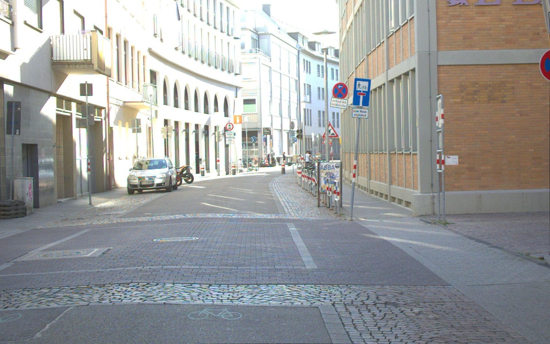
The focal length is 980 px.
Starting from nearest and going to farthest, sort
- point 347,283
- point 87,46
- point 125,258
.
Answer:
point 347,283 < point 125,258 < point 87,46

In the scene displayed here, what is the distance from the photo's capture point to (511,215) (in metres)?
22.3

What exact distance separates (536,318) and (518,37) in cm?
1420

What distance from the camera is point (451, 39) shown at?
73.7ft

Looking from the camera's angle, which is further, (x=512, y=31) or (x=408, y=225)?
(x=512, y=31)

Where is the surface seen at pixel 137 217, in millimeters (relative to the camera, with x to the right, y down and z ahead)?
(-3348, 1199, 24127)

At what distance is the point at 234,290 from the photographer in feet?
36.4

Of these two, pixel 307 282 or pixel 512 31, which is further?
pixel 512 31

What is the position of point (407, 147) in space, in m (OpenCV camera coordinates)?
(3.60, -0.57, 26.32)

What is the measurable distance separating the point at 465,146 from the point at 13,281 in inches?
513

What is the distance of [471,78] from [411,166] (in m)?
3.74

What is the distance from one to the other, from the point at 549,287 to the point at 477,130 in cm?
1184

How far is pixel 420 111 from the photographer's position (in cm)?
2424

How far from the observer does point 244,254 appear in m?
14.5

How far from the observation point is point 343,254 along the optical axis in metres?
14.7

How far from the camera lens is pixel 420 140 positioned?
80.7 feet

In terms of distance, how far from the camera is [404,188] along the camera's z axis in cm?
2669

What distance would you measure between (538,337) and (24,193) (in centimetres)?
1986

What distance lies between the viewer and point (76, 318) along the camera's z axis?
9.04m

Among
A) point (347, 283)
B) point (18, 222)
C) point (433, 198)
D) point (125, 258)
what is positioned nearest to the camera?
point (347, 283)

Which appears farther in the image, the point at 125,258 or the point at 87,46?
the point at 87,46

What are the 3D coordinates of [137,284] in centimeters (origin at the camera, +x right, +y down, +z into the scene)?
(-156, 132, 1126)

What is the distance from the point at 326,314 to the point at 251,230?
9.86 metres
